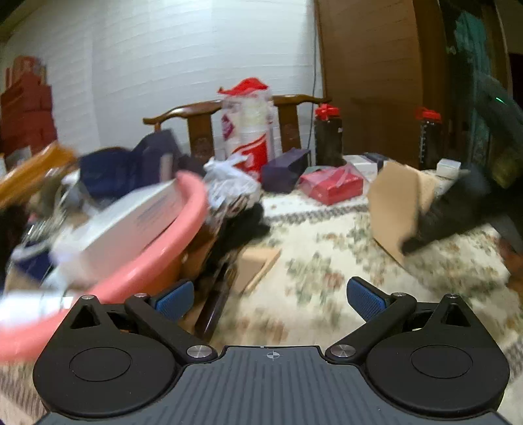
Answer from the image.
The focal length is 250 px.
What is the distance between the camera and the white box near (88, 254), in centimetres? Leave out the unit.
11.0
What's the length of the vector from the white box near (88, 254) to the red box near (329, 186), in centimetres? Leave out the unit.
36.7
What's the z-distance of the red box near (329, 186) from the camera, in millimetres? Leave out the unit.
405
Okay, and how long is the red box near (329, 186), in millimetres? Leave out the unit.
114
